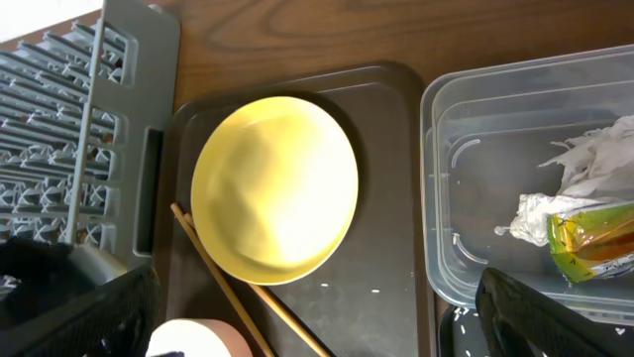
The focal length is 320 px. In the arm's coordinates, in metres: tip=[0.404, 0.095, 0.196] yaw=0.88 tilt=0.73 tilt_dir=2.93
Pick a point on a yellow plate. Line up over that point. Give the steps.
Yellow plate: pixel (275, 182)
Spot straight below the gripper: (403, 262)
Offset right in the picture: about -0.125 m
Offset up in the picture: about 0.077 m
Picture right, in the arm's axes = (cos(yaw), sin(yaw)) = (cos(0.88), sin(0.88)) = (0.637, 0.771)
Picture up, in the arm's axes = (-sin(yaw), cos(yaw)) = (-0.771, 0.637)
Move = offset right * picture right + offset up * picture up = -0.125 * (0.637, 0.771) + 0.077 * (-0.771, 0.637) = (-0.139, -0.047) m
Goal = tip + move = (0.404, 0.095) + (-0.139, -0.047) = (0.265, 0.048) m
Length of the move = sqrt((-0.139)^2 + (-0.047)^2) = 0.147 m
Lined up before the move (within 0.02 m)? 0.147 >= 0.02, so no
